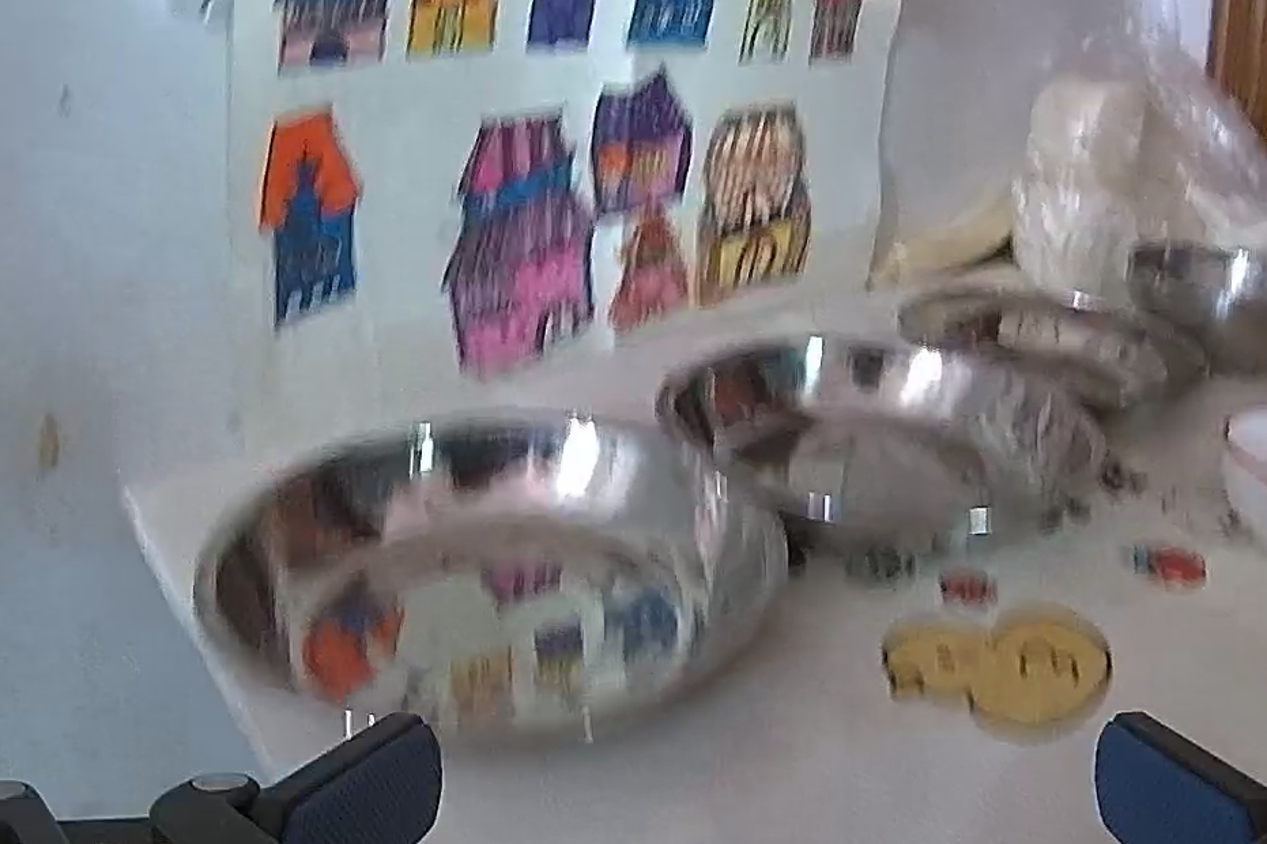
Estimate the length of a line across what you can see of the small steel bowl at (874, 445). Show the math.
Actual size: about 14.9 cm
Opposite edges: (671, 429), (1098, 468)
Size in the image = sqrt((1098 - 671)^2 + (468 - 429)^2) = 429 px
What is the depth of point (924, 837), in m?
0.225
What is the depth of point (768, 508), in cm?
30.8
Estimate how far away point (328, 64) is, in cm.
34.2
